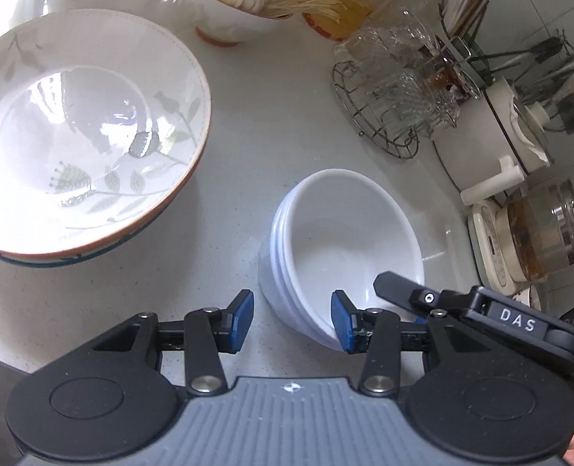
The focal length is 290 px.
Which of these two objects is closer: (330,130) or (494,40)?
(330,130)

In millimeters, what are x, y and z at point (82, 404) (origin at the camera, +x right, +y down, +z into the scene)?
(-45, 37, 44)

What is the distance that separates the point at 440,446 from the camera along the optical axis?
0.038 m

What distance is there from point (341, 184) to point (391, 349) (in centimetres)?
12.3

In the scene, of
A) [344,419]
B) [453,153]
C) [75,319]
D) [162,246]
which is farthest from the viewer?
[453,153]

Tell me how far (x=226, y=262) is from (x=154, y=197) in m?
0.071

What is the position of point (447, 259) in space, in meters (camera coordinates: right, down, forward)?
(0.211, 0.036, 0.345)

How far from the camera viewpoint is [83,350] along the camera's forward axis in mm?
63

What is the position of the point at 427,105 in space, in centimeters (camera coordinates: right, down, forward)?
(15.3, -13.9, 27.3)

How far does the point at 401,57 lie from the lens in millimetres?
258

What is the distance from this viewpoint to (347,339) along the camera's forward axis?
106 millimetres

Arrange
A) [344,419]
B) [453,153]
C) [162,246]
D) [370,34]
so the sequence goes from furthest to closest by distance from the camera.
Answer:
[453,153] > [370,34] > [162,246] > [344,419]

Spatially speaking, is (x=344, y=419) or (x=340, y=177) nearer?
(x=344, y=419)

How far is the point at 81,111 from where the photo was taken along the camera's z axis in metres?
0.151

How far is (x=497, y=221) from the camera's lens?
1.397 feet

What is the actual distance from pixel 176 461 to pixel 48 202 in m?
0.160

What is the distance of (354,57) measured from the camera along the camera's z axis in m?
0.290

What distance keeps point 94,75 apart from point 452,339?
0.252m

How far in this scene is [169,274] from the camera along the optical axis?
0.167 meters

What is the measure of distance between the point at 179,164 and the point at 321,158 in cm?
16.1

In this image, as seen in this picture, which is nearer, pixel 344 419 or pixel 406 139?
pixel 344 419

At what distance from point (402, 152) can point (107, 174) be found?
0.347m

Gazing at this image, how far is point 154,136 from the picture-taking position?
0.160 metres
